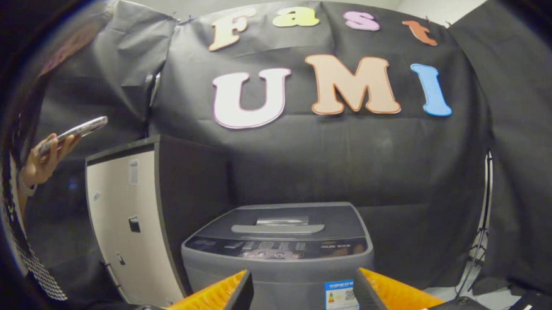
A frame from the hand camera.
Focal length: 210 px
### What depth does the camera see the spot at (393, 166) at?
Options: 22.3 inches | 7.3 inches | 38.9 inches | 12.7 inches
22.3 inches

### What depth does the camera see the spot at (141, 231) at?
Options: 22.9 inches | 41.7 inches | 6.9 inches | 12.6 inches
12.6 inches

### What depth does the camera see the spot at (211, 53) at?
Options: 10.0 inches | 28.7 inches | 48.7 inches | 16.9 inches
28.7 inches

### What depth does the camera see the spot at (385, 226) at?
Options: 2.1 inches | 9.9 inches | 4.6 inches | 21.3 inches
21.3 inches

### What depth does the camera see the spot at (214, 61) at?
Options: 14.6 inches | 28.3 inches | 106.4 inches | 54.9 inches
28.3 inches

### What depth does the camera see the spot at (260, 182) at?
Options: 24.5 inches | 46.6 inches
24.5 inches

